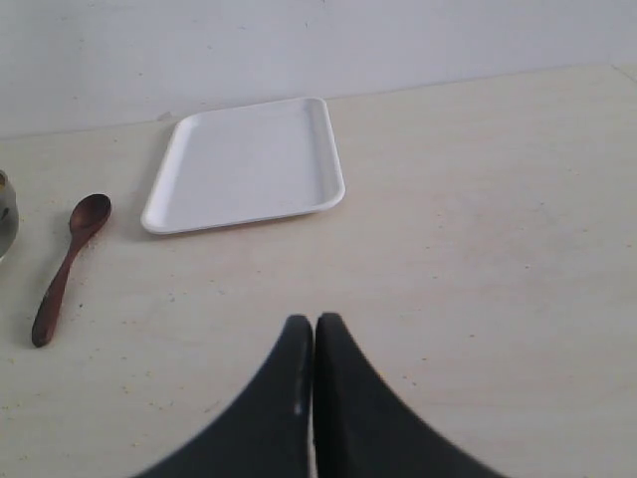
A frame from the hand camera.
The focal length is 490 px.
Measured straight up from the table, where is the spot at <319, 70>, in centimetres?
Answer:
roughly 3.9 cm
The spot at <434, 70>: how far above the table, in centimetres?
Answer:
roughly 1.8 cm
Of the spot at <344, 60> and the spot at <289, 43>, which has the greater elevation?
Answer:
the spot at <289, 43>
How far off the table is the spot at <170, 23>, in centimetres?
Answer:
roughly 12.1 cm
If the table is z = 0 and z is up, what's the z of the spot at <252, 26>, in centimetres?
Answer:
roughly 10.5 cm
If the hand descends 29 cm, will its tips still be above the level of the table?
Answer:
no
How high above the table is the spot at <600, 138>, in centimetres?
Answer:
roughly 0.0 cm
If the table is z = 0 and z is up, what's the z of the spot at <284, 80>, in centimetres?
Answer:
roughly 3.1 cm
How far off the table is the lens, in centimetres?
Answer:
roughly 26.6 cm
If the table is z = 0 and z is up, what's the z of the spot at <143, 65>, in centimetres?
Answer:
roughly 7.4 cm
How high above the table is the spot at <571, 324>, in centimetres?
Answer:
roughly 0.0 cm
